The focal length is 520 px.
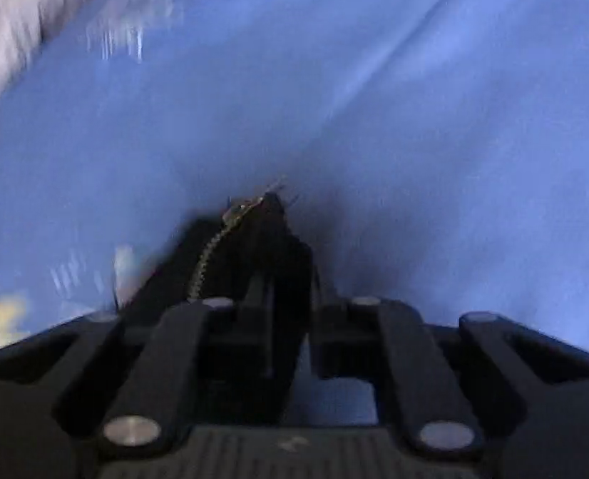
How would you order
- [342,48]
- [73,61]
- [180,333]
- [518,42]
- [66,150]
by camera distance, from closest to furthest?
1. [180,333]
2. [518,42]
3. [342,48]
4. [66,150]
5. [73,61]

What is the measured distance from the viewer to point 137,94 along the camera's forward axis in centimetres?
42.4

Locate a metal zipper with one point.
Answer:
(239, 211)

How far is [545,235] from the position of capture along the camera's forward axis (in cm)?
17.7

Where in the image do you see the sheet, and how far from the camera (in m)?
[442,121], 0.226 m

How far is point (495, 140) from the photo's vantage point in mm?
205

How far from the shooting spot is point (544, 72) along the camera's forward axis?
8.13 inches

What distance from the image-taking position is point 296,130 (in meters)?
0.28

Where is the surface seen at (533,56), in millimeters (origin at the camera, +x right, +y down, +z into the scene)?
(109, -80, 213)

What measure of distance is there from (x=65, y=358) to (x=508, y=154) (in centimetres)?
18.1

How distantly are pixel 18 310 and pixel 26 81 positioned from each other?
0.49 metres

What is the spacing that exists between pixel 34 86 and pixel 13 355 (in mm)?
694

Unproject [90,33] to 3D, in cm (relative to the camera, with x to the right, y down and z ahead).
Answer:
(-27.0, -26.1, 62.1)

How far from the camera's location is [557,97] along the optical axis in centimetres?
19.8

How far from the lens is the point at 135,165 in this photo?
0.36m

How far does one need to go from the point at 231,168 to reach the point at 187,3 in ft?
0.87

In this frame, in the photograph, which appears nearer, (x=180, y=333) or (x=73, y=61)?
(x=180, y=333)

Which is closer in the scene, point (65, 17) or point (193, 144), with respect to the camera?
point (193, 144)

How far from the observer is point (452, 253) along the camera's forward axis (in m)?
0.19
